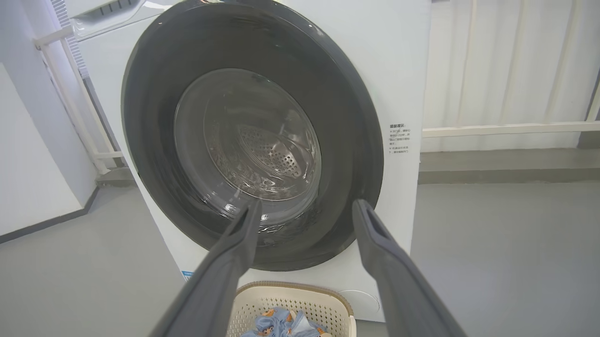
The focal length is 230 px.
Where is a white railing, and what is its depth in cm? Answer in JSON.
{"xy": [59, 36], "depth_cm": 115.4}
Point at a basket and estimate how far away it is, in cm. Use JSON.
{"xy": [326, 308], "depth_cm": 50.7}
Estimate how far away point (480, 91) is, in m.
1.052
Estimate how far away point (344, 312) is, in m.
0.472
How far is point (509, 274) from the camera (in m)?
0.620
